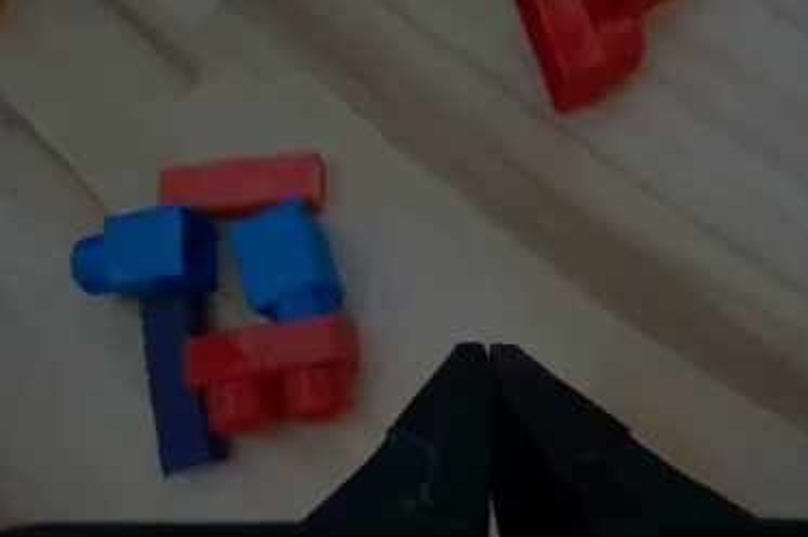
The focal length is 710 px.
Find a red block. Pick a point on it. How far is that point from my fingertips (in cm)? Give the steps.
Where the fingertips would meet: pixel (491, 374), depth ≈ 10.9 cm
Red block: pixel (230, 187), depth ≈ 31.4 cm
Forward = object depth - fingertip depth = 31.4 - 10.9 = 20.5 cm
Right of the fingertips ≈ -9.6 cm
Down from the fingertips ≈ -4.8 cm
Distance = √(forward² + right² + down²) = √(20.5² + (-9.6)² + (-4.8)²) = 23.1 cm
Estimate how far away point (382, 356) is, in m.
0.294
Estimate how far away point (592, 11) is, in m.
0.294
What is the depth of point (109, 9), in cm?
37.7
